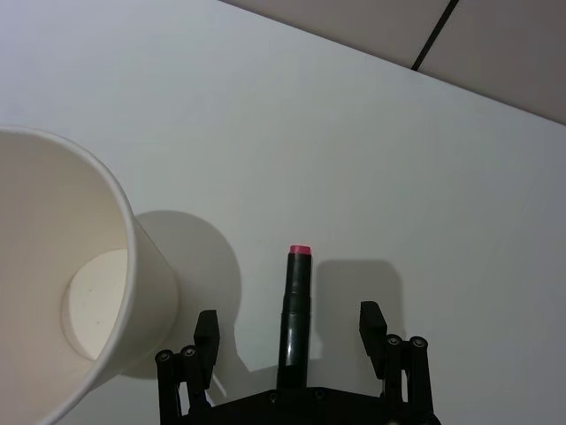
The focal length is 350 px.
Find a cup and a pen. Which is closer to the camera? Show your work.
Cup: at (149, 287), depth: about 11.8 cm
Pen: at (298, 270), depth: about 20.4 cm
Compare the depths: 11.8 < 20.4
Answer: cup
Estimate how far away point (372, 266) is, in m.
0.22
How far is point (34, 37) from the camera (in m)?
0.26
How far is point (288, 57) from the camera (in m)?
0.25
